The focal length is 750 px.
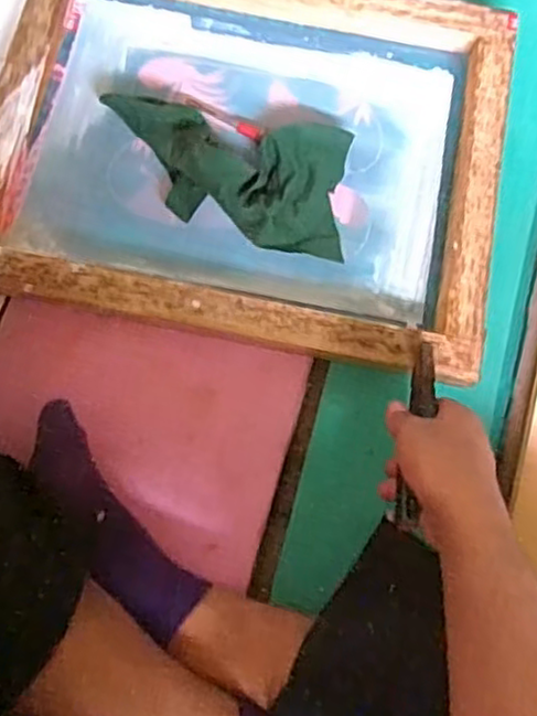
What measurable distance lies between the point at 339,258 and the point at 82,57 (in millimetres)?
321

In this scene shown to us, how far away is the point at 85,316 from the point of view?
25.02 inches

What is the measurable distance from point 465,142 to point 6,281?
434mm

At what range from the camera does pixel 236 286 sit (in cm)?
66.9

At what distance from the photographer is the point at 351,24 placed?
0.703m

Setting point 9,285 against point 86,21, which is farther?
point 86,21

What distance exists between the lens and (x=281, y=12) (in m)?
0.705

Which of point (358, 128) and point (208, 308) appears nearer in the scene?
point (208, 308)

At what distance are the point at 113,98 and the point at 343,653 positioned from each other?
511 millimetres

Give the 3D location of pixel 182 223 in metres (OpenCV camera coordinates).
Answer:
(-0.081, -0.128, 0.679)

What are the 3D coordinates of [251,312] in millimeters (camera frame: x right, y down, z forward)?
(-16, -42, 638)

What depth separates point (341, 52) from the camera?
716 millimetres

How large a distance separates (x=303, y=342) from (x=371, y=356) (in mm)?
58

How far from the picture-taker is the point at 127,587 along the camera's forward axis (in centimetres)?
55.9

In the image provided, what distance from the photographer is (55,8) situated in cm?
67.0

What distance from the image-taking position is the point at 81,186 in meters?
0.675

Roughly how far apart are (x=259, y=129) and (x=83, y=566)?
40.7 cm

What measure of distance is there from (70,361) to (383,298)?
28.4 cm

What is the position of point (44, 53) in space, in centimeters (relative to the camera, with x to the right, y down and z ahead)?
(-21.2, -28.8, 66.2)

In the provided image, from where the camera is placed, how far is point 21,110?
2.140ft
